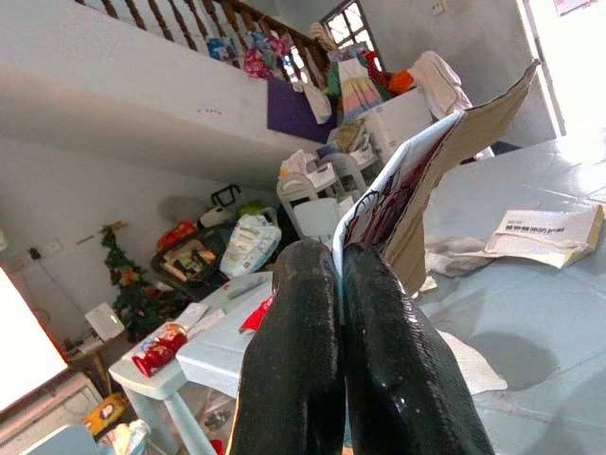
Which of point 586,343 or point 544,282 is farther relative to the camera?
point 544,282

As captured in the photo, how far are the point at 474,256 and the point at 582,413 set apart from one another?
0.210 m

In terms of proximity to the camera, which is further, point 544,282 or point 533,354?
point 544,282

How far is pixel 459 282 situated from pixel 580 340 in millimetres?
154

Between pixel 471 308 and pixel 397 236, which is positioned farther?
pixel 471 308

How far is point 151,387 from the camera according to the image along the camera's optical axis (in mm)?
1149

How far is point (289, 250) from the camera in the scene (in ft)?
0.296

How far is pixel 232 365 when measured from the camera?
17.44 inches

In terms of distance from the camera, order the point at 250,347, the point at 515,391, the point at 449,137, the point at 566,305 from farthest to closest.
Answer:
1. the point at 566,305
2. the point at 515,391
3. the point at 449,137
4. the point at 250,347

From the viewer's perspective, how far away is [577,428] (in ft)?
0.692

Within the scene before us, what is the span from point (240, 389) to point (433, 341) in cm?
3.3

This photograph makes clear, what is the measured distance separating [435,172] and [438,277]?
349 mm

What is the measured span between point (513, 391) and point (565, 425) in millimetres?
37

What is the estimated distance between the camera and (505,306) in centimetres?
34.2

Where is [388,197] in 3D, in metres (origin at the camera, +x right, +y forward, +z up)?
(0.025, 0.116, 0.009)

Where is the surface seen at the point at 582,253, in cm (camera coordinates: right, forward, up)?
(26.0, 36.0, -2.6)

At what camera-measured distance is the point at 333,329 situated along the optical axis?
0.213ft

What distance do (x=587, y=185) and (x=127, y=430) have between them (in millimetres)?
1475

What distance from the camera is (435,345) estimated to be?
0.064 m

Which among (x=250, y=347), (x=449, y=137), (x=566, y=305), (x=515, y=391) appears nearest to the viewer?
(x=250, y=347)

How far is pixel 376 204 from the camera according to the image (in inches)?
4.42

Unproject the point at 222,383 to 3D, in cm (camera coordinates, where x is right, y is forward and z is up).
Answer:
(-9.4, 43.9, -17.9)

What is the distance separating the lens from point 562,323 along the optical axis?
290 millimetres
